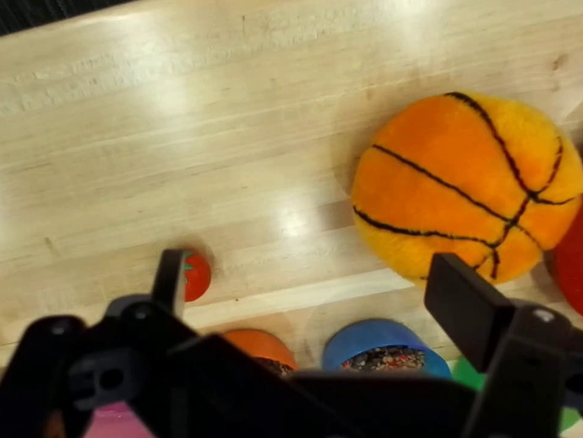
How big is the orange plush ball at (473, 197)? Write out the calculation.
Real span ~ 12.7 cm
Endpoints: (394, 116), (537, 263)
Span in the image = sqrt((537 - 394)**2 + (263 - 116)**2) = 205 px
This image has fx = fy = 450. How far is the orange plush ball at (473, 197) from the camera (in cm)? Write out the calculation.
Depth = focal length * real span / span in the image = 450 * 12.7 / 205 = 27.9 cm
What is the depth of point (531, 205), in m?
0.252
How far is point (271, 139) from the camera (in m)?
0.350
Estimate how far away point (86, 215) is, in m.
0.376
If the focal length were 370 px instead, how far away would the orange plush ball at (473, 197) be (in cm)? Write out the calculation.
Depth = focal length * real span / span in the image = 370 * 12.7 / 205 = 22.9 cm
